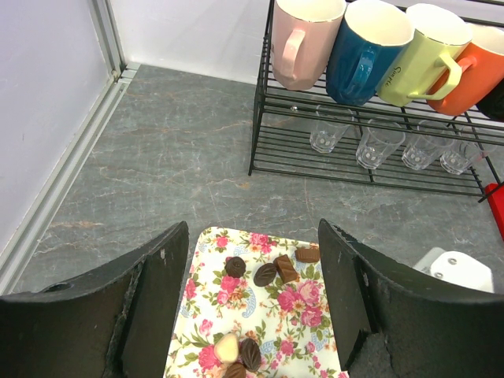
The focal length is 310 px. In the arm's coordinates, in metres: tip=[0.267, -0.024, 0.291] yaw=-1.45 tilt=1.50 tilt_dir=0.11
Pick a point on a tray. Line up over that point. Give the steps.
Tray: at (286, 318)
Spot straight below the gripper: (225, 336)
Gap right in the picture: about 0.075 m
Gap up in the picture: about 0.024 m
Picture right, in the arm's axes = (cos(yaw), sin(yaw)) = (cos(-1.45), sin(-1.45)) = (0.121, -0.993)
Picture up, in the arm's axes = (-sin(yaw), cos(yaw)) = (0.993, 0.121)
Move = gap right * picture right + gap up * picture up = 0.075 * (0.121, -0.993) + 0.024 * (0.993, 0.121) = (0.033, -0.072) m
Goal = tip + move = (0.267, -0.024) + (0.033, -0.072) = (0.300, -0.096) m
Length of the move = sqrt(0.033^2 + (-0.072)^2) = 0.079 m
Lined up to begin with (within 0.02 m)? 0.079 >= 0.02, so no
